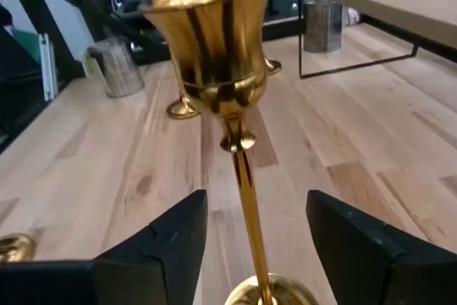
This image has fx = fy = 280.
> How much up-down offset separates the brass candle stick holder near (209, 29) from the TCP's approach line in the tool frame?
Up by 60 mm.
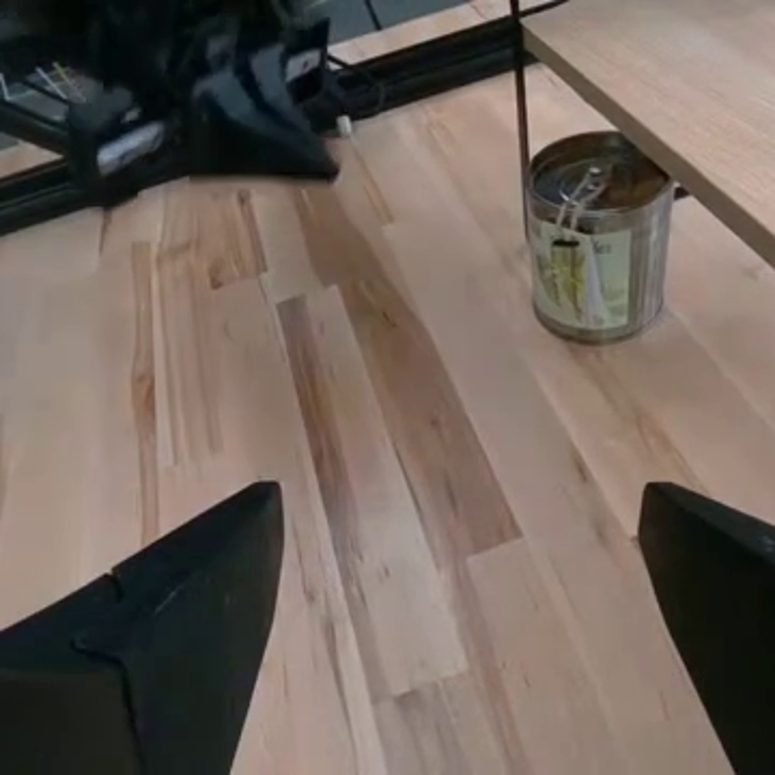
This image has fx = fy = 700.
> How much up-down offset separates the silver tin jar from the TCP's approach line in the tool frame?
Up by 23 mm.
